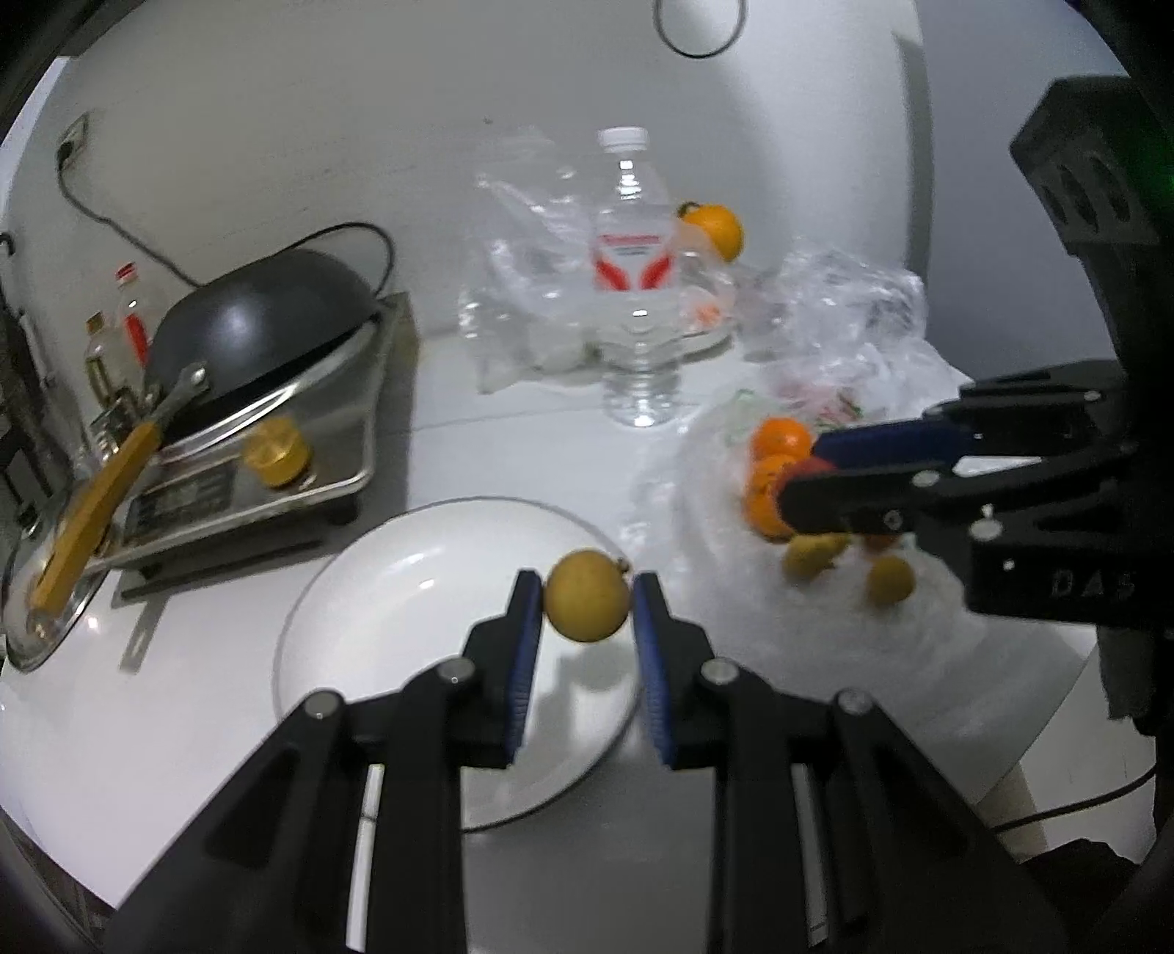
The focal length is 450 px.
<question>The white plate near (x=397, y=601) stays put; if you carried the small yellow fruit near (x=588, y=594) there, would you move it right or left across the image?</question>
<answer>left</answer>
<question>With respect to the camera, is the small yellow fruit near (x=588, y=594) moved farther or closer when it's brought to the white plate near (x=397, y=601)?</question>
<answer>farther</answer>
<question>With the gripper fingers opening to 1 cm, is the small yellow fruit near (x=588, y=594) narrow enough to fit between them? Write 1 for yes and 0 for no.</question>
<answer>0</answer>
